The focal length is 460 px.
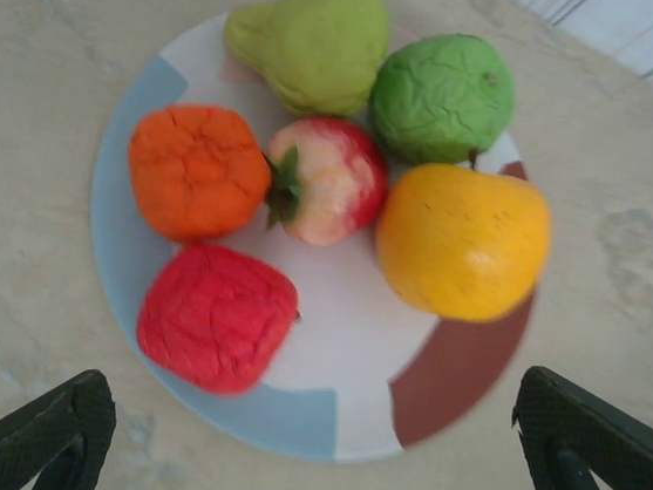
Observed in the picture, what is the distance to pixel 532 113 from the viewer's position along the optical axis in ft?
1.04

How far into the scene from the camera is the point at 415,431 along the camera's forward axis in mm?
236

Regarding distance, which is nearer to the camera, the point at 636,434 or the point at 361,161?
the point at 636,434

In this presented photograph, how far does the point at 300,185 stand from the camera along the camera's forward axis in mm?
198

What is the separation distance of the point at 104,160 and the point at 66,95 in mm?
41

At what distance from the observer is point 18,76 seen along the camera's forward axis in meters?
0.22

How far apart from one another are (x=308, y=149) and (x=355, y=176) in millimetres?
24

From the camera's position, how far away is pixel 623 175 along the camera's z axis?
0.33 meters

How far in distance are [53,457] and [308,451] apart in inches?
6.30

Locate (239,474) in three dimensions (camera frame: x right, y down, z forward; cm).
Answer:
(-4.0, 10.6, 21.2)

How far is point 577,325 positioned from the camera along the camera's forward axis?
291 millimetres

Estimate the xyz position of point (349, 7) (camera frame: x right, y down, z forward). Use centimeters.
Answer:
(1.0, -10.4, 19.7)

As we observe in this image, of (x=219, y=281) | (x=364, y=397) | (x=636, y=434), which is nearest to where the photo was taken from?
(x=636, y=434)

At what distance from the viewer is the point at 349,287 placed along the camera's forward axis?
0.802 ft

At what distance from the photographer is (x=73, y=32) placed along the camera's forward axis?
0.753 feet

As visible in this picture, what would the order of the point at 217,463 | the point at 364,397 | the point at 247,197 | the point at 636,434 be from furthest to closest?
the point at 364,397
the point at 217,463
the point at 247,197
the point at 636,434

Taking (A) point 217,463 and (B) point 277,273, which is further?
(A) point 217,463

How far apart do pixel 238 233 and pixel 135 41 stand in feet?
0.39

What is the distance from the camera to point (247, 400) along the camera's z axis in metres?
0.21

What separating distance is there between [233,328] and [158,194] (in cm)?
6.1

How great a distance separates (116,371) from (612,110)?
0.37m

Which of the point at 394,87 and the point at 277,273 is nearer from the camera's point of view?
the point at 277,273

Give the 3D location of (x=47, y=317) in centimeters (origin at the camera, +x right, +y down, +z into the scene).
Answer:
(-12.5, 3.2, 20.0)
